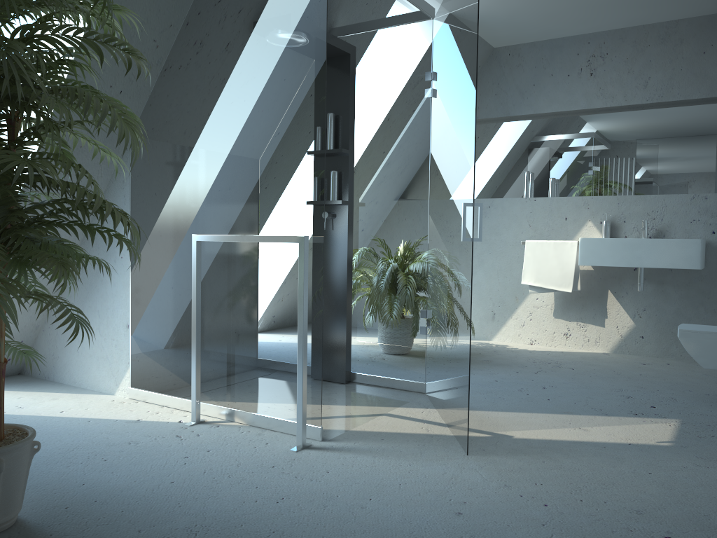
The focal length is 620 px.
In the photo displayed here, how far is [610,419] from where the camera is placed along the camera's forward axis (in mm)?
3013

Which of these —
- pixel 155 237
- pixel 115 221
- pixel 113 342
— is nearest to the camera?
pixel 115 221

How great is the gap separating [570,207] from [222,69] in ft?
10.5

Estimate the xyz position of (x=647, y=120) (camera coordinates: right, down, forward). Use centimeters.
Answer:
(222, -114, 478)

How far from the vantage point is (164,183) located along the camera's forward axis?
307 centimetres

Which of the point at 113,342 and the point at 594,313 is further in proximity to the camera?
the point at 594,313

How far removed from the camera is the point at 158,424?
2816 mm

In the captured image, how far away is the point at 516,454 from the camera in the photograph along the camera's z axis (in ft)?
8.17

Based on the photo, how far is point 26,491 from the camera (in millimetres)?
2052

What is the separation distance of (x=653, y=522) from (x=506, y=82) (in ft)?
13.4

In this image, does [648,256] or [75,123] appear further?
[648,256]

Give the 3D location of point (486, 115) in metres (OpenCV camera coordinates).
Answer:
(1.10, -1.32, 5.33)

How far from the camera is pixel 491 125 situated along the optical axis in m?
5.43

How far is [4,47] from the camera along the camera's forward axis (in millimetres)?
1578

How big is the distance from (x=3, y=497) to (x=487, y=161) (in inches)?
180

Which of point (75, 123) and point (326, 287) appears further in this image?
point (326, 287)

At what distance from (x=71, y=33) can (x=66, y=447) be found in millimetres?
1759

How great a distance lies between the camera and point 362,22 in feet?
11.8

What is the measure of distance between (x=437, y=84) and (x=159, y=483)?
2.29m

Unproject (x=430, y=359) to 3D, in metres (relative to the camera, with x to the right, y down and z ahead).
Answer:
(0.38, 0.49, 3.32)

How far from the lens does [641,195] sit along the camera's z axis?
4708 millimetres

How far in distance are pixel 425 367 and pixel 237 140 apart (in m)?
1.60

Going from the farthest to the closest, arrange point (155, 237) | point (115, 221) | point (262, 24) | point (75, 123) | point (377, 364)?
point (377, 364) > point (155, 237) > point (262, 24) > point (75, 123) > point (115, 221)
